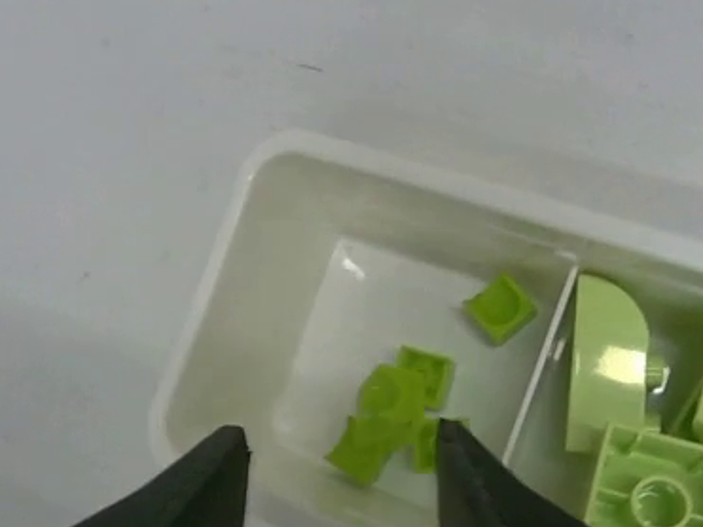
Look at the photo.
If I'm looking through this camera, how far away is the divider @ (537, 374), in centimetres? 19.3 centimetres
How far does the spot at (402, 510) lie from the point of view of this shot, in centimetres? 23.6 centimetres
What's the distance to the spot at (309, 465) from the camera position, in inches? 9.8 inches
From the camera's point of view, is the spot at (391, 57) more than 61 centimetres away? no
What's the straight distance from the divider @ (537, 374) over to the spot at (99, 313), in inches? 6.7 inches
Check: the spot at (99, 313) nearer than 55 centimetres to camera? yes
